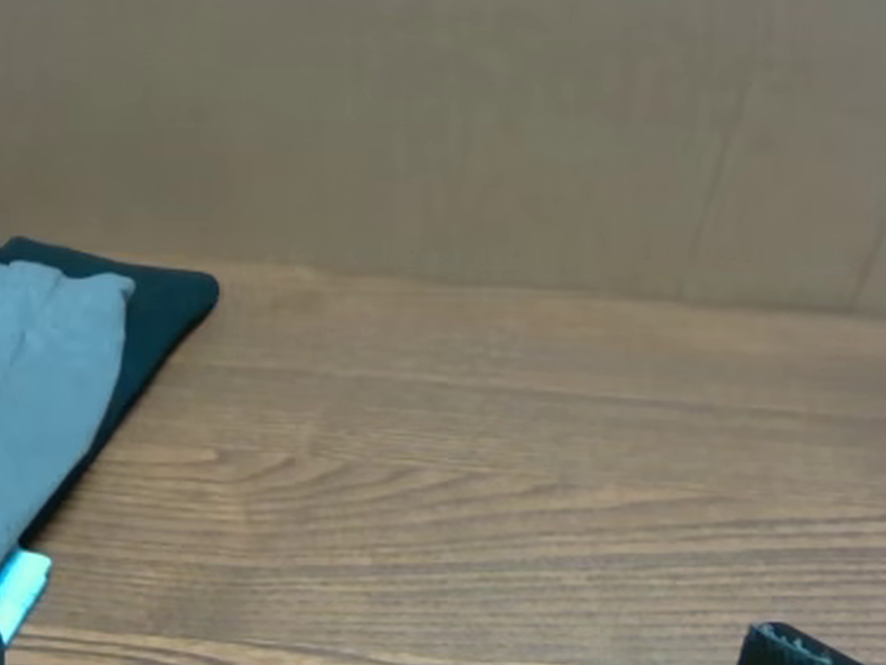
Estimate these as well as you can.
**Question:** For the part of the black garment located at (172, 301) to be deleted by the crop, which half of the frame should be trimmed off, right or left?
Options: right | left
**Answer:** left

**Question:** Stitching this image onto the left end of a panorama, would the black garment located at (172, 301) sit nearer the stitch line than the far edge?
Options: yes | no
**Answer:** no

